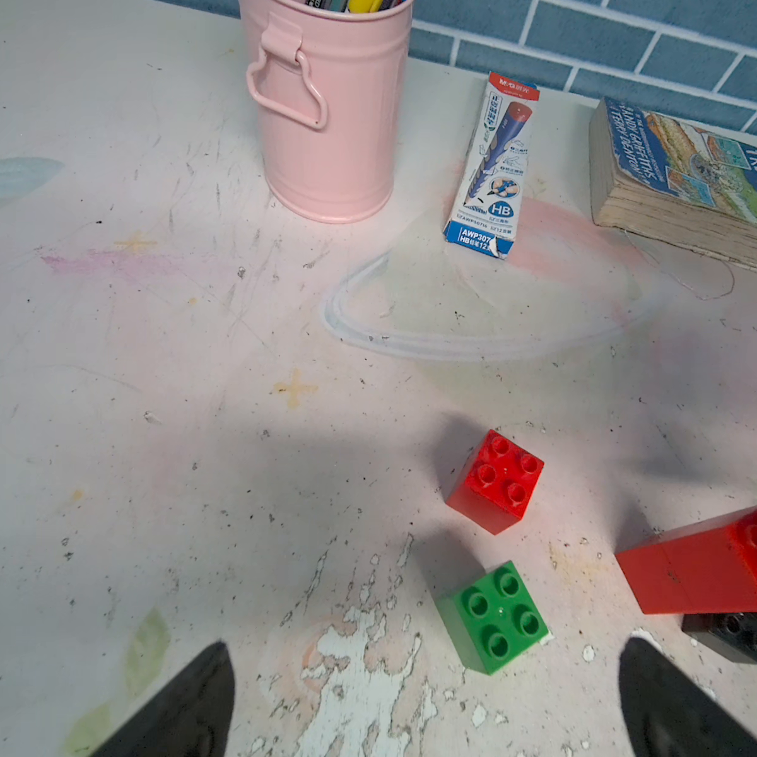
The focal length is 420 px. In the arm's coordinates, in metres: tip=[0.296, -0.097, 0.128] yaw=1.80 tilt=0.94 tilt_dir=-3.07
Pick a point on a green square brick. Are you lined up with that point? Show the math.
Green square brick: at (492, 619)
Spot straight below the gripper: (372, 636)
Gap right in the image ~ 0.046 m
Gap up in the image ~ 0.006 m
Image right, in the arm's axes = (cos(yaw), sin(yaw)) = (cos(1.80), sin(1.80)) = (-0.227, 0.974)
Image up, in the arm's axes = (-sin(yaw), cos(yaw)) = (-0.974, -0.227)
Move = gap right * image right + gap up * image up = 0.046 * (-0.227, 0.974) + 0.006 * (-0.974, -0.227) = (-0.016, 0.043) m
Target = tip + move = (0.296, -0.097) + (-0.016, 0.043) = (0.280, -0.054) m
Length of the move = sqrt((-0.016)**2 + 0.043**2) = 0.046 m
Lined up (within 0.02 m)? 0.046 >= 0.02, so no
